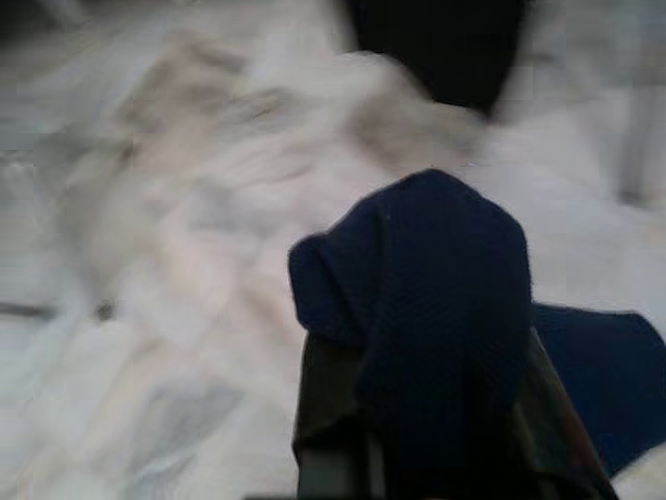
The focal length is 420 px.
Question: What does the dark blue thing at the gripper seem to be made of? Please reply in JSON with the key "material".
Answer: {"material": "fabric"}

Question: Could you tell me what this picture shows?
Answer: A blurry view from a gripper shows dark blue fabric at its jaws, above a pale, mottled surface with a black shape near the top.

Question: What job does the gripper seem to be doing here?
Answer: Possibly handling a piece of fabric

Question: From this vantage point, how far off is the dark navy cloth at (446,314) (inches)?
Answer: around 2.3 inches

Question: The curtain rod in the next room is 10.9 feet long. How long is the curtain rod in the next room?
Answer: 10.9 feet

